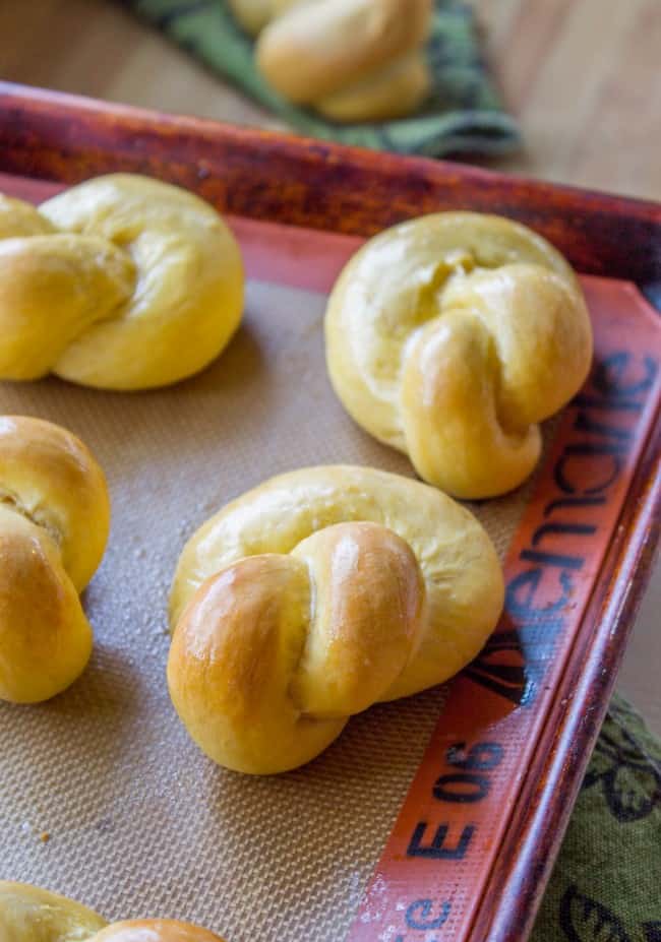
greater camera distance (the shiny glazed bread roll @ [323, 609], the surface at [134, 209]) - The surface at [134, 209].
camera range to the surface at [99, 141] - 57 cm.
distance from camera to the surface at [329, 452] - 52 cm.
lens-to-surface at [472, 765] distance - 45 cm.
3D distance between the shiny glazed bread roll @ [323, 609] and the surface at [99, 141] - 20 cm.
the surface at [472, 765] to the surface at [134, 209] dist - 19 cm.
